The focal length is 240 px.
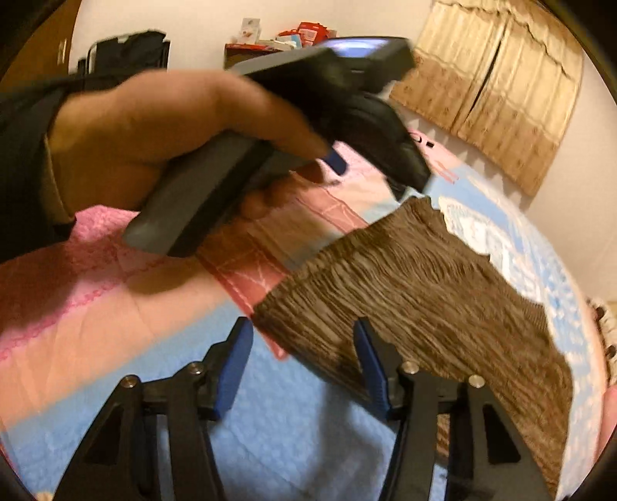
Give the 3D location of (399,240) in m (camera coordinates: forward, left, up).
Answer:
(0.194, -0.086, 0.020)

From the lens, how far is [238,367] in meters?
0.091

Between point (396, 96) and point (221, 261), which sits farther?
point (396, 96)

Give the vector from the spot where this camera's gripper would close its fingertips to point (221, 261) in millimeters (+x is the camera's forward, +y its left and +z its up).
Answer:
(20, 53, 37)

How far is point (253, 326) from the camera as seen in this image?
0.413 feet

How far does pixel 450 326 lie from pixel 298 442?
13.3 centimetres

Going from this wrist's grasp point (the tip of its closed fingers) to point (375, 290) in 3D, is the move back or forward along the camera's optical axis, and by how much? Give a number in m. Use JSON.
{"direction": "forward", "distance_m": 0.024}

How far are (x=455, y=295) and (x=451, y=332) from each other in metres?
0.049

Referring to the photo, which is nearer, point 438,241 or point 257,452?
point 257,452

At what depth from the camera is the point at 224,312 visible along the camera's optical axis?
0.418 feet

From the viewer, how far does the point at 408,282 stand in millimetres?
169

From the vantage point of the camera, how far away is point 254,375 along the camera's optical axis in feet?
0.351

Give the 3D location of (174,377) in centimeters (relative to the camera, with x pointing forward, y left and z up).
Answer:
(6.6, 4.4, -3.9)

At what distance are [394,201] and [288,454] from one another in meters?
0.288

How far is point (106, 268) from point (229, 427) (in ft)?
0.403

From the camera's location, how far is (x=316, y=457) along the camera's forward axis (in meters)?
0.084

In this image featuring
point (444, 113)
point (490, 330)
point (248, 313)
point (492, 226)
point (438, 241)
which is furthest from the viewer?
point (444, 113)

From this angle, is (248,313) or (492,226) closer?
(248,313)

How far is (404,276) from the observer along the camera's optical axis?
17.0 cm

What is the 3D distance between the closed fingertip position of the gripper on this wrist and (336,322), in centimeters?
1.9

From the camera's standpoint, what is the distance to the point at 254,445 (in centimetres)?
8.3

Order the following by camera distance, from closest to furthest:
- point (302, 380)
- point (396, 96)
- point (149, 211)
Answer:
point (149, 211)
point (302, 380)
point (396, 96)

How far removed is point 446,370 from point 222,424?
0.141m

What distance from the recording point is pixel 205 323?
120 mm

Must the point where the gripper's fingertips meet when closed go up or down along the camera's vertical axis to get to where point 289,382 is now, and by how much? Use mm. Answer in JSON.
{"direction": "down", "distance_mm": 24}

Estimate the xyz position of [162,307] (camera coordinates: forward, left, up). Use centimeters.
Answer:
(11.7, 7.9, -2.5)
